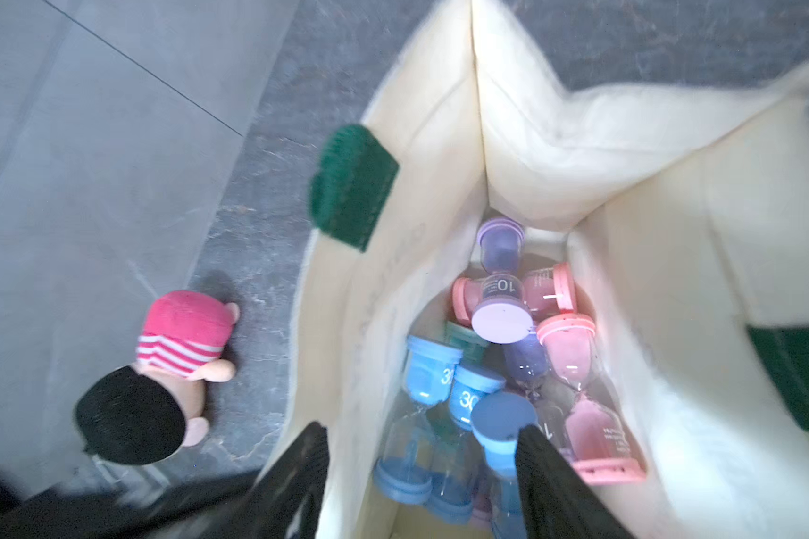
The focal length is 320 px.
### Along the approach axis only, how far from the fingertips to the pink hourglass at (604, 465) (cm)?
5.3 cm

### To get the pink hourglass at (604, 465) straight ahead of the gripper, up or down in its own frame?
down

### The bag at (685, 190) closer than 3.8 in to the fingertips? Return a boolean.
false

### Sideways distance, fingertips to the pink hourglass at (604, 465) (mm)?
102 mm right

